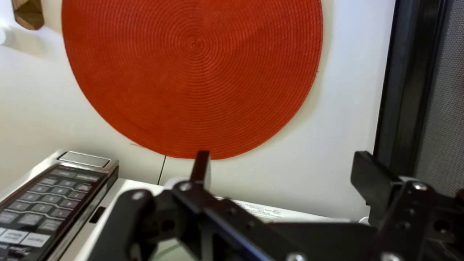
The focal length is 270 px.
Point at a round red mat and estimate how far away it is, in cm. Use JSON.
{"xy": [195, 72], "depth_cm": 40.2}
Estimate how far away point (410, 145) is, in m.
0.40
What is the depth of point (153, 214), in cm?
10.6
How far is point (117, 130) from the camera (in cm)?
42.7
